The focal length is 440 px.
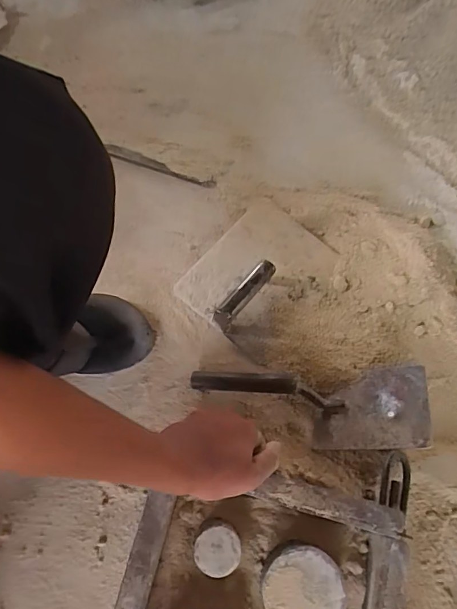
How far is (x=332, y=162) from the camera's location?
74.0cm

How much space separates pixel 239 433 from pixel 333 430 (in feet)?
0.535

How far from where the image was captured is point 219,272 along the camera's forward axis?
24.55 inches

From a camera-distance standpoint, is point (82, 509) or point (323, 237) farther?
point (323, 237)

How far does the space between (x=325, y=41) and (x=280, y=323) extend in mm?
588

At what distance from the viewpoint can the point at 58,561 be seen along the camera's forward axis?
1.643 ft

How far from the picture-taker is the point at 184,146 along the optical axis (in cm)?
72.6

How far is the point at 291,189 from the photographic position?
70.0 cm

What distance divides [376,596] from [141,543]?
0.218 m

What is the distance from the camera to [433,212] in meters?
0.704

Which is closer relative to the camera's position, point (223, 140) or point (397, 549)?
point (397, 549)

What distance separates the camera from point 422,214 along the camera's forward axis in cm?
70.2

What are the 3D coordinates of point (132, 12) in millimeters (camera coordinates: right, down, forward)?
(-188, -570, 882)

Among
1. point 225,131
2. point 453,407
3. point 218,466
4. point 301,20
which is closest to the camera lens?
point 218,466

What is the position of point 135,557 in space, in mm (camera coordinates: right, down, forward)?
(-85, 232, 396)

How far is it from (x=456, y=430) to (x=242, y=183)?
470 mm

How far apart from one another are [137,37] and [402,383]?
754 mm

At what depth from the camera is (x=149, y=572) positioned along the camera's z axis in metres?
0.392

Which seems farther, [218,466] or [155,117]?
[155,117]

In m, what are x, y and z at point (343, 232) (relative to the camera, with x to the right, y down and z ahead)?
(0.173, -0.108, 0.671)

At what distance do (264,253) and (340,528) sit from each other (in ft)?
1.206

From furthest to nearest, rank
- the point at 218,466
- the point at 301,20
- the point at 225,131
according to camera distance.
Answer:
the point at 301,20 > the point at 225,131 > the point at 218,466

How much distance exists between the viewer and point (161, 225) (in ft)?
2.218
